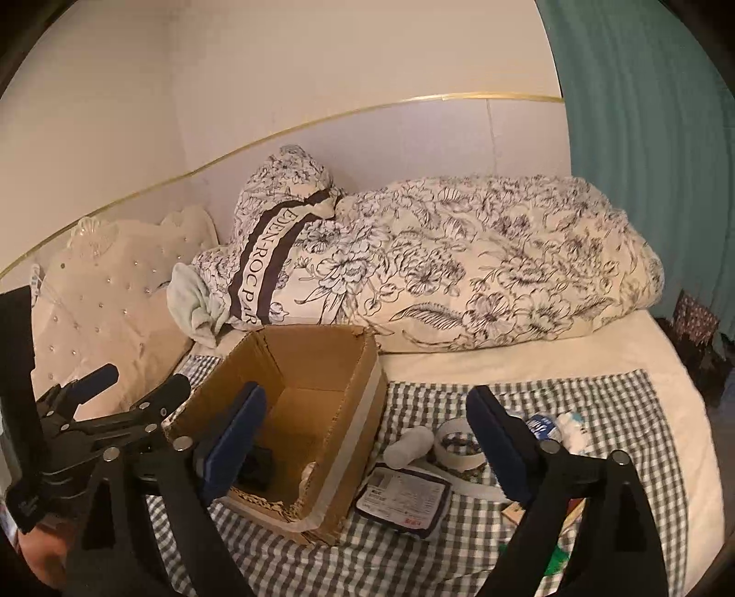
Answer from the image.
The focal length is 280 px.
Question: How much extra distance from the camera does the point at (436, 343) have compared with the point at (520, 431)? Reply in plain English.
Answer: Behind the point at (520, 431), at a greater camera distance, sits the point at (436, 343), by 43 centimeters.

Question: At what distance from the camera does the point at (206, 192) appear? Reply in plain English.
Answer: Along the camera's viewing axis, the point at (206, 192) is 148 centimeters out.

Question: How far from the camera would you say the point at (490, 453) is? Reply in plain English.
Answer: The point at (490, 453) appears at a camera distance of 9 centimeters.

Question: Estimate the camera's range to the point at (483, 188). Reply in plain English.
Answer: From where the picture was taken, the point at (483, 188) is about 65 centimeters away.

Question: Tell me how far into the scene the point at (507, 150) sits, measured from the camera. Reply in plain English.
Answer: The point at (507, 150) is at a depth of 89 centimeters.

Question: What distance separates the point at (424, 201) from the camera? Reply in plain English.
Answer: In camera coordinates, the point at (424, 201) has a depth of 68 centimeters.

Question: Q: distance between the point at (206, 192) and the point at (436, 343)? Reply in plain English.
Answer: The point at (206, 192) and the point at (436, 343) sit about 170 centimeters from each other.

